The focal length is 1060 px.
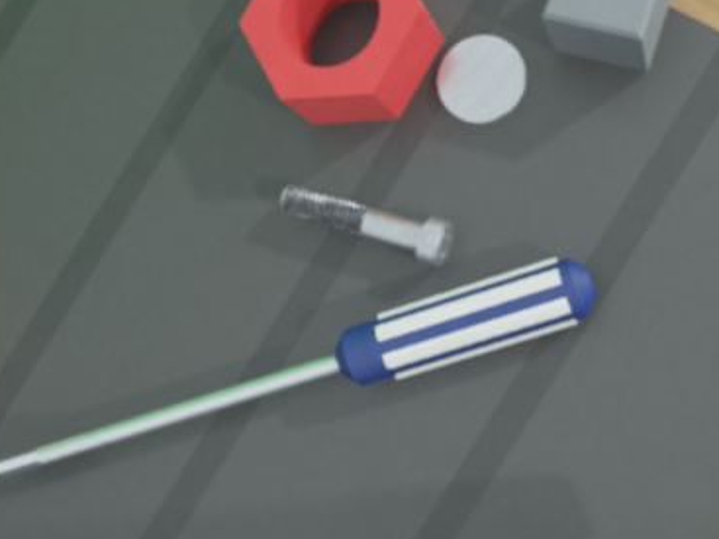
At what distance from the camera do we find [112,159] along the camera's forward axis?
23.6 centimetres

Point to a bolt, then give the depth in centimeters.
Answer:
[373, 224], 20.6 centimeters

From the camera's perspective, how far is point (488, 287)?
0.638ft

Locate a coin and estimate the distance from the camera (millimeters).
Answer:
[482, 79], 209 millimeters

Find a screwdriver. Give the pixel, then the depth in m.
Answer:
(386, 345), 0.197 m

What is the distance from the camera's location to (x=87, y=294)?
0.23 metres

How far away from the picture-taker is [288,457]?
0.21 m

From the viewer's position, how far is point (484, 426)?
7.91 inches

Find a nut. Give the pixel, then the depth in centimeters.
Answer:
(306, 2), 21.7 centimeters

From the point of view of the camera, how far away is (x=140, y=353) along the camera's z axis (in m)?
0.23
